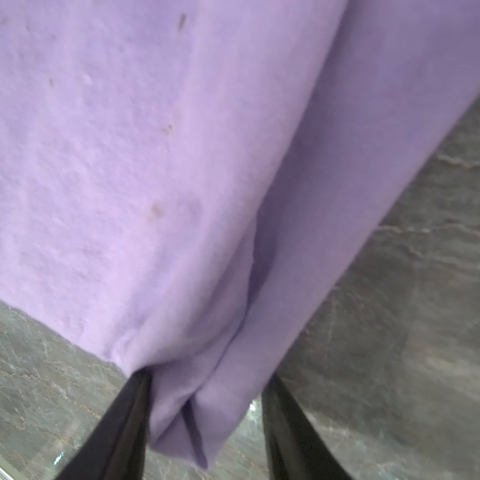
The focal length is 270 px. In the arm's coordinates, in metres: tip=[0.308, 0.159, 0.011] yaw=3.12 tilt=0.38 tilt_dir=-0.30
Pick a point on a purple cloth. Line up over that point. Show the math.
Purple cloth: pixel (187, 419)
Spot straight below the gripper: (204, 387)
Error right in the picture ≈ -0.004 m
Error up in the picture ≈ -0.008 m
Picture right, in the arm's axes = (cos(yaw), sin(yaw)) = (cos(3.12), sin(3.12)) = (-1.000, 0.022)
Picture up, in the arm's axes = (-sin(yaw), cos(yaw)) = (-0.022, -1.000)
Move = error right × picture right + error up × picture up = -0.004 × (-1.000, 0.022) + (-0.008) × (-0.022, -1.000) = (0.004, 0.008) m
Target = tip + move = (0.308, 0.159) + (0.004, 0.008) = (0.312, 0.167) m
Distance to move = √(0.004² + 0.008²) = 0.009 m
Lined up to begin with (within 0.02 m)? 0.009 < 0.02, so yes
